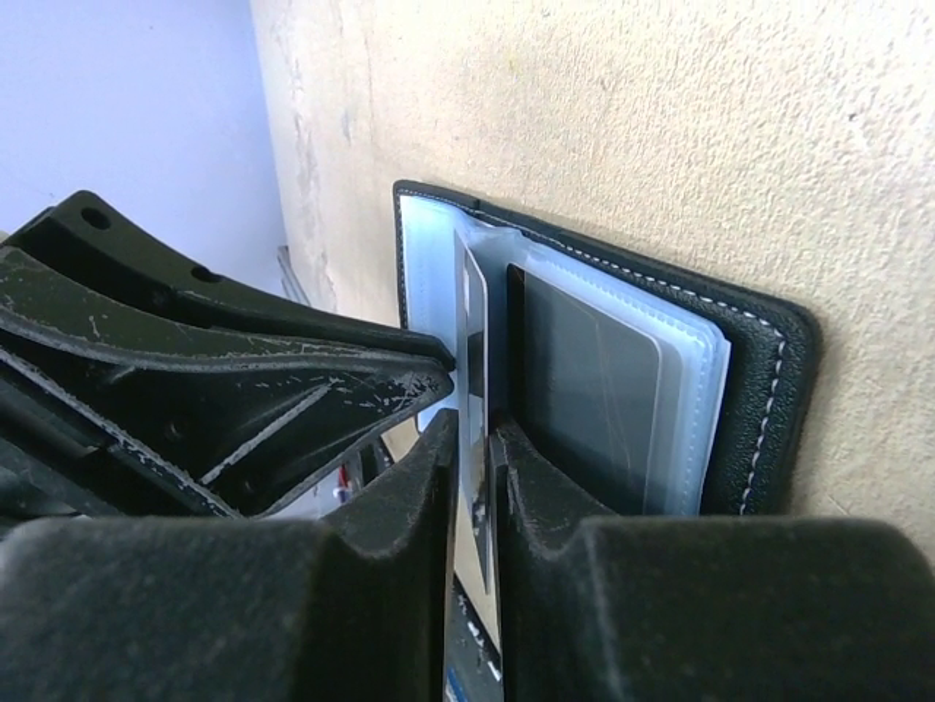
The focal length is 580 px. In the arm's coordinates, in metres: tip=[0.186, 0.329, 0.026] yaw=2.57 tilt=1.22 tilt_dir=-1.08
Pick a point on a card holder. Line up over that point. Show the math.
Card holder: at (775, 335)
Where the gripper would land: (534, 406)
Gap right in the picture ≈ 0.071 m
Gap up in the picture ≈ 0.045 m
Picture right, in the arm's axes = (cos(yaw), sin(yaw)) = (cos(2.57), sin(2.57)) = (-0.841, 0.541)
Picture up, in the arm's axes = (-sin(yaw), cos(yaw)) = (-0.541, -0.841)
Move = gap right × picture right + gap up × picture up = 0.071 × (-0.841, 0.541) + 0.045 × (-0.541, -0.841) = (-0.084, 0.001) m
Target = tip + move = (0.186, 0.329) + (-0.084, 0.001) = (0.102, 0.330) m
Length of the move = √((-0.084)² + 0.001²) = 0.084 m
Lined up before moving (within 0.02 m)? 0.084 ≥ 0.02, so no
